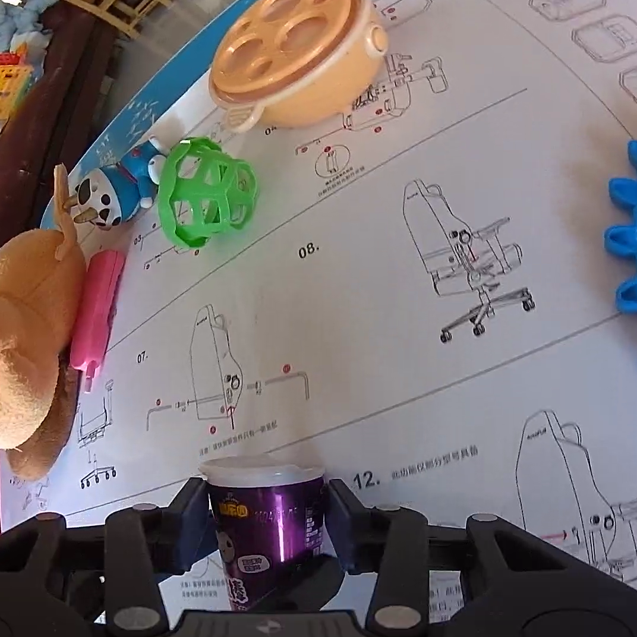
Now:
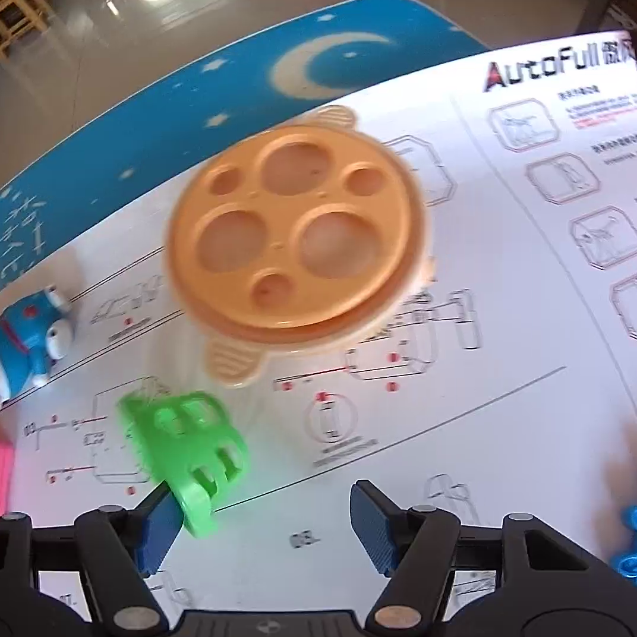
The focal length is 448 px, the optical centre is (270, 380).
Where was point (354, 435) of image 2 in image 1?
[348, 167]
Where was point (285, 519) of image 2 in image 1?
[295, 238]
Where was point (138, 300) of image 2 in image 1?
[215, 133]
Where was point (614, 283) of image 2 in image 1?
[575, 28]
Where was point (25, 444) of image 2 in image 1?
[134, 249]
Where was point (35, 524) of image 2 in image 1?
[131, 305]
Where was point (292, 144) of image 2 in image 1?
out of view
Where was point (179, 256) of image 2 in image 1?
[214, 74]
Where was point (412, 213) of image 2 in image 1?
out of view
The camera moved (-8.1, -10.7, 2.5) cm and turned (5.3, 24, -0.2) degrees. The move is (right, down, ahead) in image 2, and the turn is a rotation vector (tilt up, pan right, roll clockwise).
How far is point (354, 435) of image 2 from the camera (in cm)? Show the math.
Match in image 1: (348, 167)
Lens distortion: too large to triangulate
Estimated depth ~ 18.0 cm
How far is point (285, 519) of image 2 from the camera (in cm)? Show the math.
Match in image 1: (295, 238)
Lens distortion: small
Corrected for the turn = (295, 238) rotated by (-5.3, -24, 0.2) degrees = (102, 275)
Disparity in y = 275 - 519 = -244 px
Pixels from centre = 275 - 380 = -105 px
Depth = (focal length * move down - pixels from centre * move ahead) / disparity = (448 * (-10.7) - (-105) * 2.5) / (-244) = (-4793.6 - (-262.5)) / (-244) = -4531.1 / (-244) = 18.6 cm
